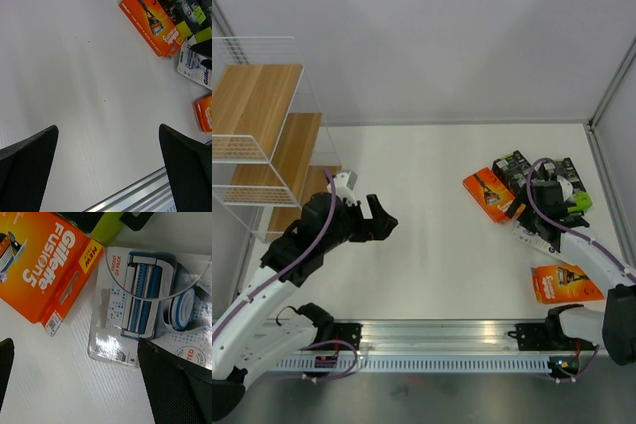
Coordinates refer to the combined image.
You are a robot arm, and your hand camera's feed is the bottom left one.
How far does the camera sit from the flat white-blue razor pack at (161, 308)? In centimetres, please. 18.4cm.
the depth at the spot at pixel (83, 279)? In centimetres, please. 19.0cm.
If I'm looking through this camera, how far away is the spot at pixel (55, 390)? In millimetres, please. 246mm.
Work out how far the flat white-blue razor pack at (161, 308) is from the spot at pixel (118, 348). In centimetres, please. 5.1cm.
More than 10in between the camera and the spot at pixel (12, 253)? No.
